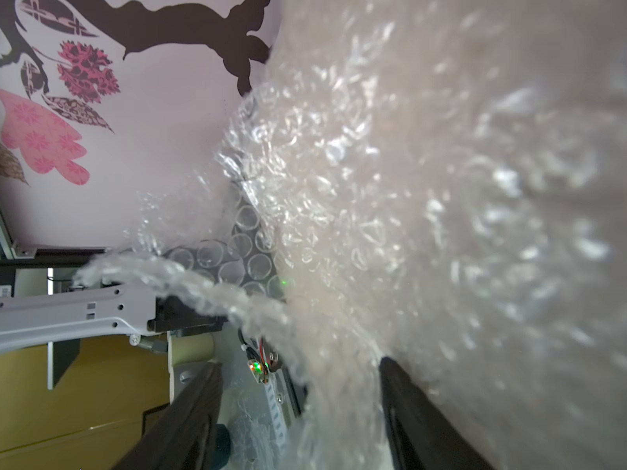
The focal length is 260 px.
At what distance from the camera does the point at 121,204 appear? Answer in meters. 0.562 meters
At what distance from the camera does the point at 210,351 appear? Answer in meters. 0.672 meters
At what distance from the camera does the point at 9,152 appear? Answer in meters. 0.428 meters
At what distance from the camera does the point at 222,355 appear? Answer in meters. 0.607 meters
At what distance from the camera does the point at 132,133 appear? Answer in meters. 0.481 meters
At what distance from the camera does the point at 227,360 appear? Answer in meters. 0.576 meters
